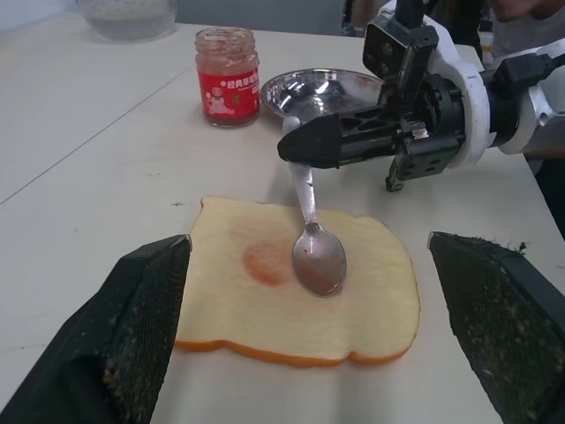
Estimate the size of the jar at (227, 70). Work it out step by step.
Physical size ≈ 8.9 cm
Endpoints: (225, 28), (230, 126)
Size in pixels = √((230 − 225)² + (126 − 28)²) = 98 px
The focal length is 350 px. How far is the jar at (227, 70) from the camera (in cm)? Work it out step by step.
Depth = focal length × physical size ÷ size in pixels = 350 × 8.9 ÷ 98 = 31.8 cm
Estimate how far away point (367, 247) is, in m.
0.208
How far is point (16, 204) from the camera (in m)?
0.257
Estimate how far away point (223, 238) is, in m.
0.215
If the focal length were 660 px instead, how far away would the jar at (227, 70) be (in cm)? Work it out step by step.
Depth = focal length × physical size ÷ size in pixels = 660 × 8.9 ÷ 98 = 59.9 cm
